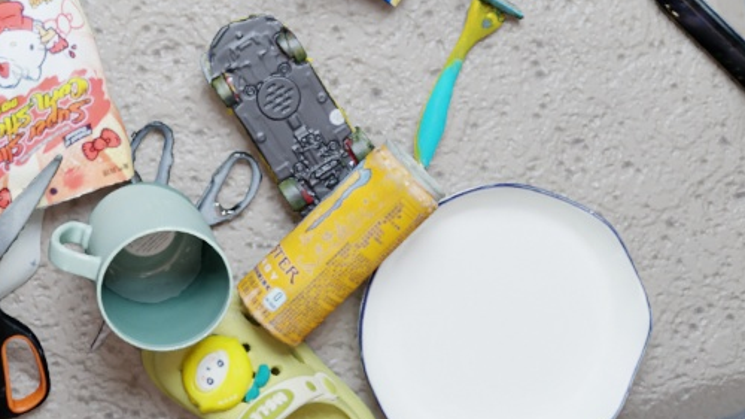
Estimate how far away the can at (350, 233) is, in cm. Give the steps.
Endpoints: (260, 324), (421, 165)
Real size ≈ 15.0 cm
Size in the image = √((421 − 260)² + (324 − 165)²) = 226 px
Focal length ≈ 1370 px
Distance from the camera = focal length × real size / size in the image = 1370 × 15.0 / 226 = 90.9 cm
